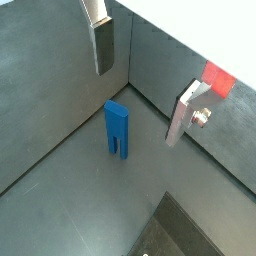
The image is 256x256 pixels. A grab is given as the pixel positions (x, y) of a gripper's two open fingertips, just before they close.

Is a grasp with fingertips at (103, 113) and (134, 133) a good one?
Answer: Yes

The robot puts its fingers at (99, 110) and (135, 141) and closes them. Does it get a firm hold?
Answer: Yes

